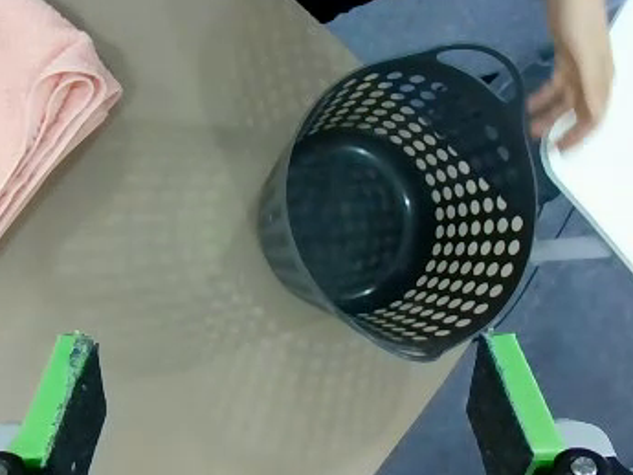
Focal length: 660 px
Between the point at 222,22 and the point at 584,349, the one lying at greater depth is the point at 584,349.
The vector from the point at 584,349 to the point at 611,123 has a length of 119.8 centimetres.
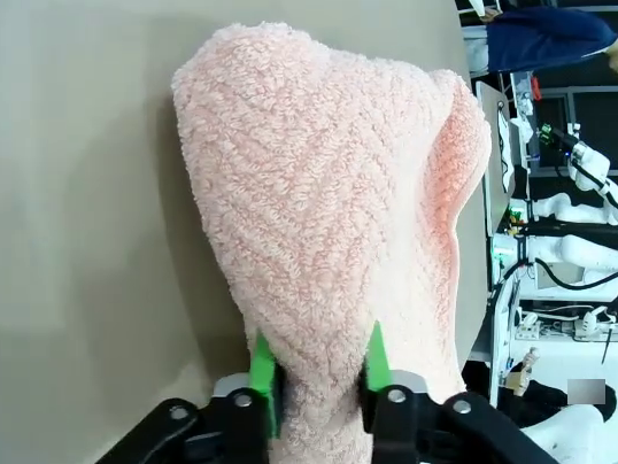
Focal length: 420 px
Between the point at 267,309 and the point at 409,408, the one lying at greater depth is the point at 267,309.
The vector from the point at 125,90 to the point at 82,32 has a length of 2.6 centimetres.
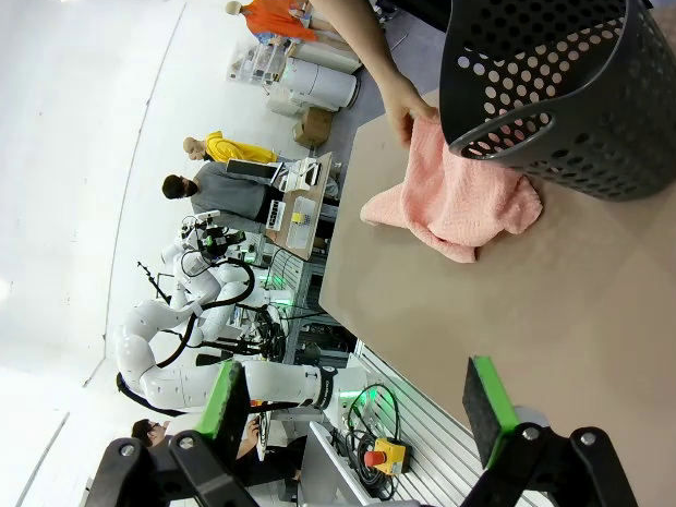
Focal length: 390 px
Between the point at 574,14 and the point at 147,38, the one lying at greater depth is the point at 147,38.
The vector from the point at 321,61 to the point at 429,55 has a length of 147.5 centimetres.
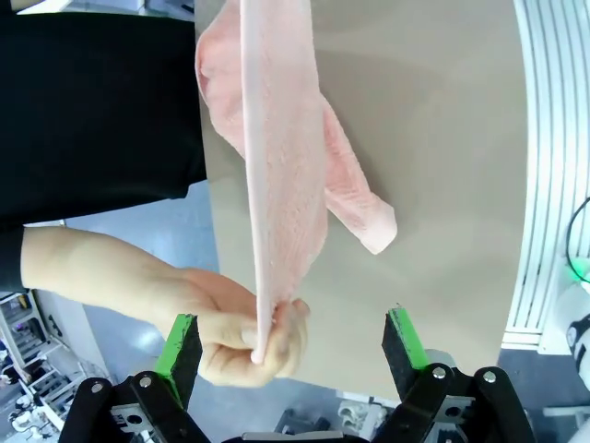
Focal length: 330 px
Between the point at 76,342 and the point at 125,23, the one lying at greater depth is the point at 76,342.
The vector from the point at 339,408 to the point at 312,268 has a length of 150.3 centimetres.
